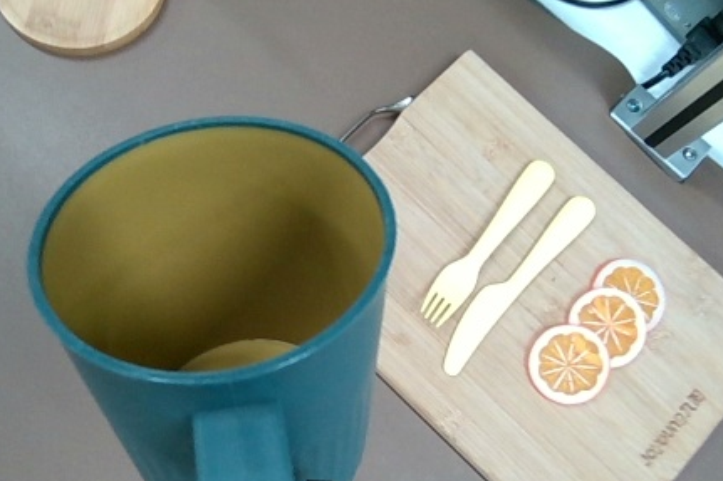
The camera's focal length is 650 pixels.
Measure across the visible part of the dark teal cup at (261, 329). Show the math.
Physical span ≈ 10.5 cm
Opposite edges: (141, 135), (352, 476)
Span in pixels = sqrt((352 - 141)^2 + (476 - 135)^2) = 401 px
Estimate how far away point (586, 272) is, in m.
0.487
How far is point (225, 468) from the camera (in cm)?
12.0
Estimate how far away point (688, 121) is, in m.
0.477
